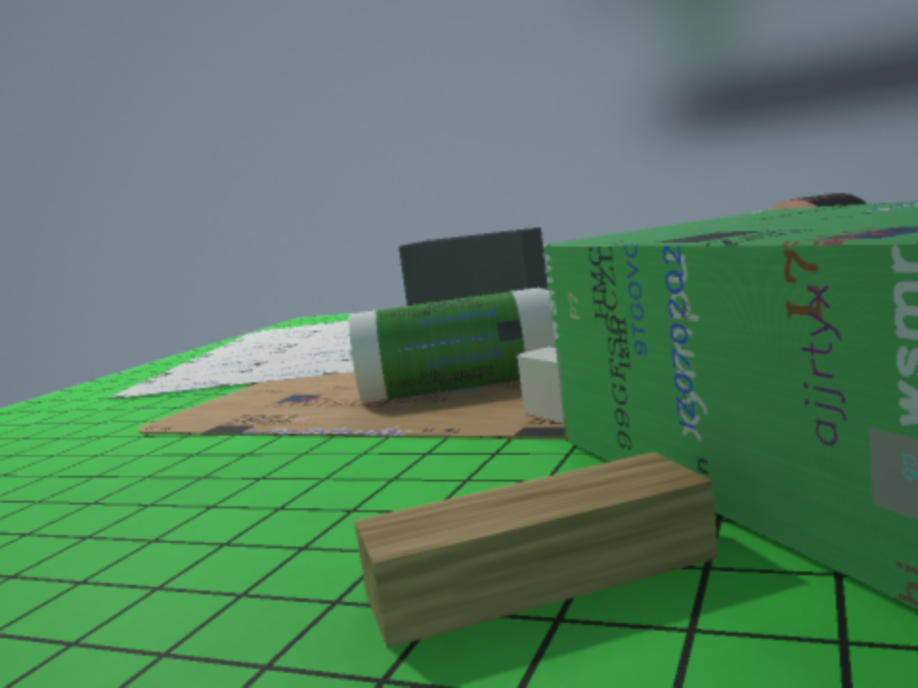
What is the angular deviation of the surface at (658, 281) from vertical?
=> about 0 degrees
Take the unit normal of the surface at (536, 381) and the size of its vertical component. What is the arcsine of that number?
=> about 0 degrees
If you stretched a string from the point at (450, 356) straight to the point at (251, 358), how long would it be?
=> about 30.6 cm
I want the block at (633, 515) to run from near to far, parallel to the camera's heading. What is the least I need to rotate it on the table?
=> about 75 degrees
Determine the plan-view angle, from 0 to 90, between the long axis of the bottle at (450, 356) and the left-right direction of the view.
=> about 4 degrees
